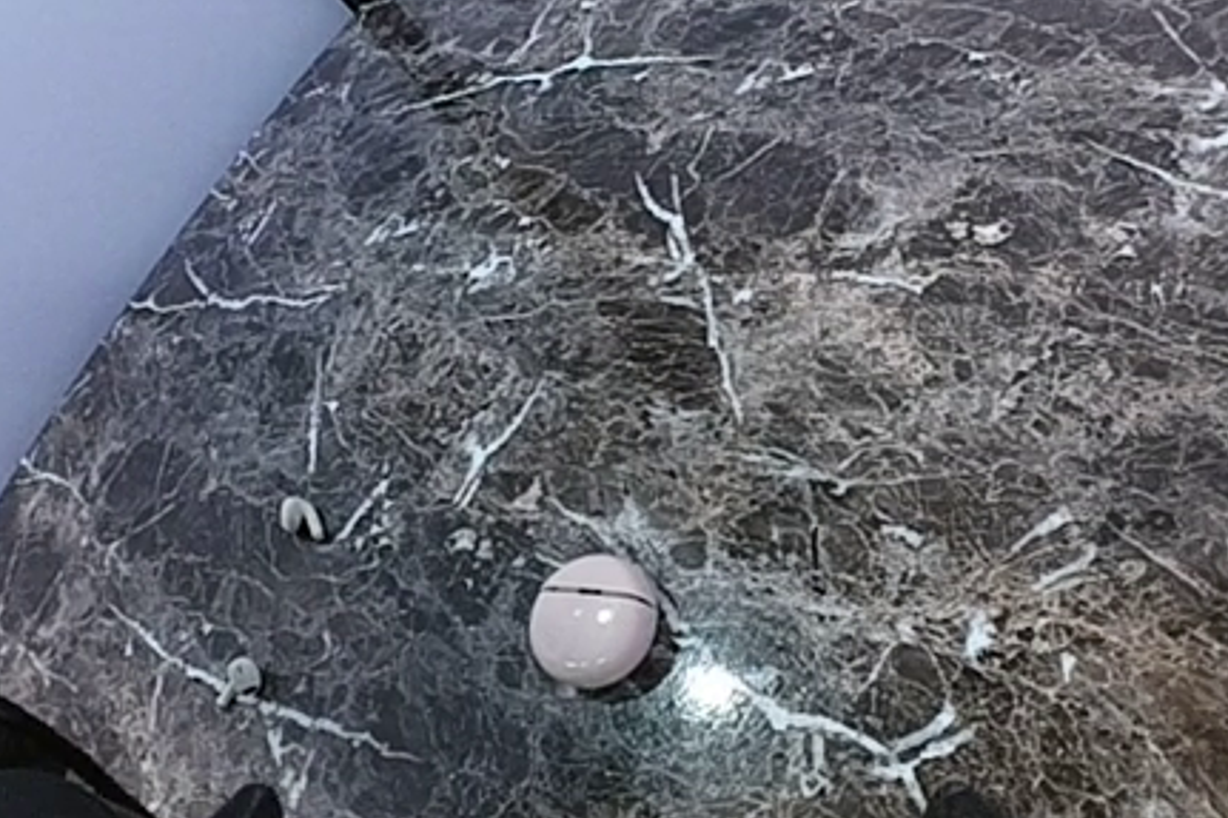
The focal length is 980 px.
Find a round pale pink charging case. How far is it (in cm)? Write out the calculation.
Position in the image: (596, 614)
Endpoints: (594, 557), (594, 688)
Size in pixels = 688 - 557 = 131 px
Actual size ≈ 4.8 cm
Distance from the camera = focal length * actual size / size in pixels = 980 * 4.8 / 131 = 35.9 cm
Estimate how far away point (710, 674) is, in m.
0.325
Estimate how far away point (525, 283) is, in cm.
49.7
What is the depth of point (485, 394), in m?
0.463
